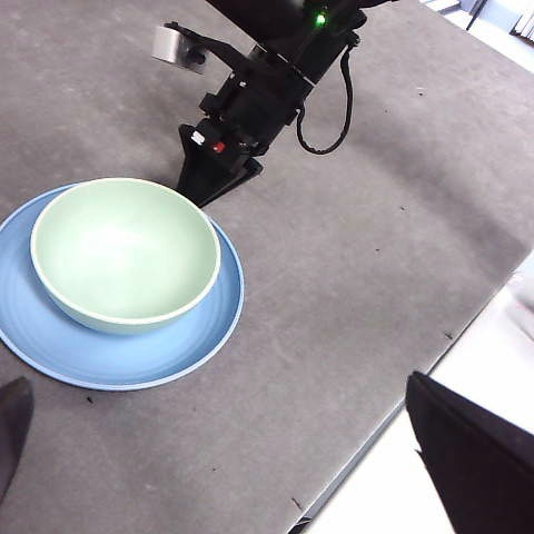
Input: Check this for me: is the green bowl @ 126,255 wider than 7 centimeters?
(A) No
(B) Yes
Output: B
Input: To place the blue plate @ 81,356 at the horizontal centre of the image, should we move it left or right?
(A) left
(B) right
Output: B
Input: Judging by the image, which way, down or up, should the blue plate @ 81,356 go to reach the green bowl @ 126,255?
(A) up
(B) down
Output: A
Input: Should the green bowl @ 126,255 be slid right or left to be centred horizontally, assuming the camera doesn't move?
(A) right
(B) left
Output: A
